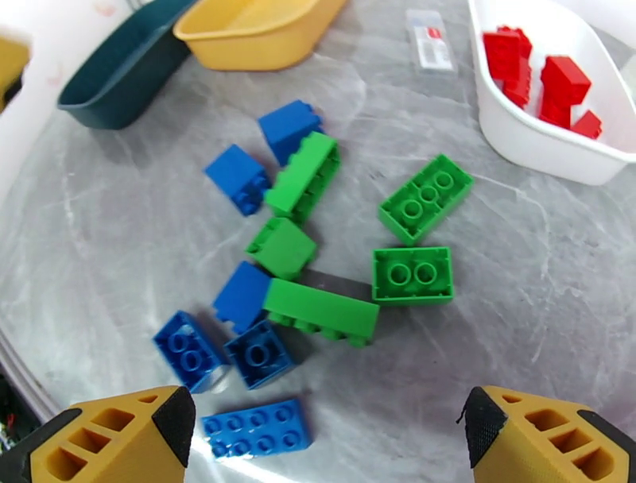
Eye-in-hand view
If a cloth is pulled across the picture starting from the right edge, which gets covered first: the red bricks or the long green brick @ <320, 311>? the red bricks
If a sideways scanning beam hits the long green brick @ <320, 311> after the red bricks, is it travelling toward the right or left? left
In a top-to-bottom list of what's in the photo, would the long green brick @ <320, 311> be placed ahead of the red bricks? no
